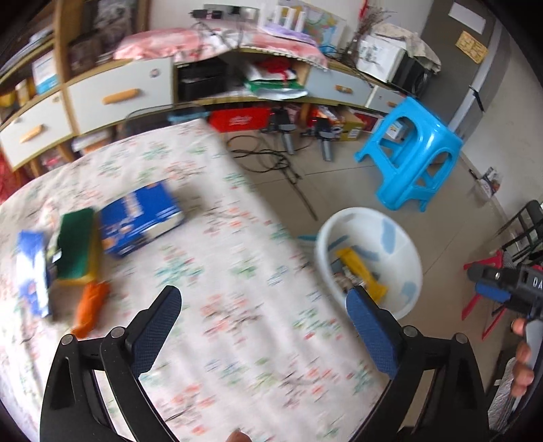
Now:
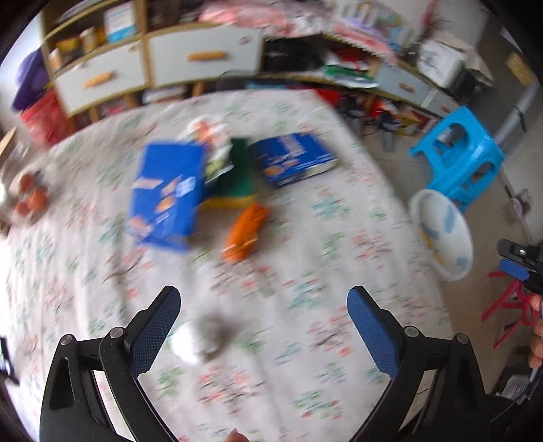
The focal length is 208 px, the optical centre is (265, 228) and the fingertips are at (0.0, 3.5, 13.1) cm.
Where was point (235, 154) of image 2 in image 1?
[69, 236]
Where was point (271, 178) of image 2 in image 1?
[106, 251]
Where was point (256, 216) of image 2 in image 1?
[92, 295]
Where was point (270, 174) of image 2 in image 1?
[107, 246]
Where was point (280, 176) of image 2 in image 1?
[115, 248]
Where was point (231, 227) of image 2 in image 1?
[79, 305]
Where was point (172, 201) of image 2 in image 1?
[34, 286]
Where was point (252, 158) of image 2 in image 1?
[97, 228]
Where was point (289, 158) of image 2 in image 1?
[124, 224]
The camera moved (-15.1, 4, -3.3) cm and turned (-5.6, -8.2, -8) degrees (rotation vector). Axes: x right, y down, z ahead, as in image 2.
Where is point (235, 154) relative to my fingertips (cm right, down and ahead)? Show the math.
Match in image 1: (69, 236)
Lens distortion: too large to triangulate
Depth: about 22.3 cm
Right of the camera: about -3.5 cm
Down from the camera: about -8.3 cm
Offset = (right, down, depth) - fingertips = (-3.5, -8.3, 22.3) - (0.0, 3.5, 13.1) = (-3.5, -11.8, 9.2) cm
Is that point where the fingertips would close? no
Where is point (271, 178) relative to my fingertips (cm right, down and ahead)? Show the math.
Match in image 1: (106, 251)
Lens distortion: too large to triangulate
Depth: about 23.2 cm
Right of the camera = (x - centre x) * depth / focal length = (271 - 265) * 23.2 / 208 = 0.7 cm
Down from the camera = (y - centre y) * depth / focal length = (178 - 228) * 23.2 / 208 = -5.6 cm
Offset = (right, down, depth) - fingertips = (0.7, -5.6, 23.2) - (0.0, 3.5, 13.1) = (0.7, -9.1, 10.1) cm
Is that point where the fingertips would close? no
